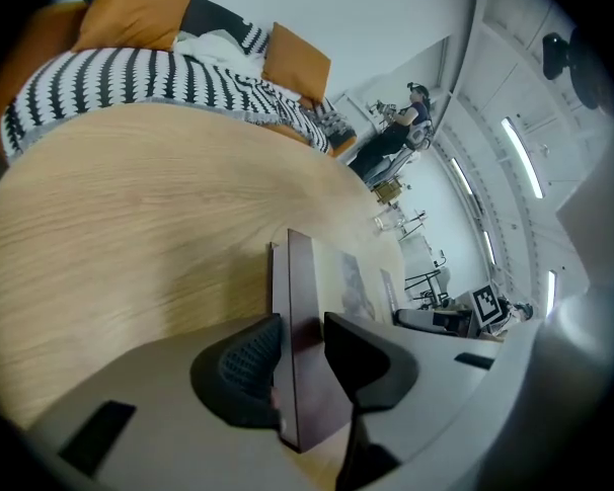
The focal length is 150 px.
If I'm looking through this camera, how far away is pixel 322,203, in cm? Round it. 26
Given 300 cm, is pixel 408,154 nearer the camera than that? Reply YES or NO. YES
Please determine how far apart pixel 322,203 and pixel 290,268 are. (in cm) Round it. 18
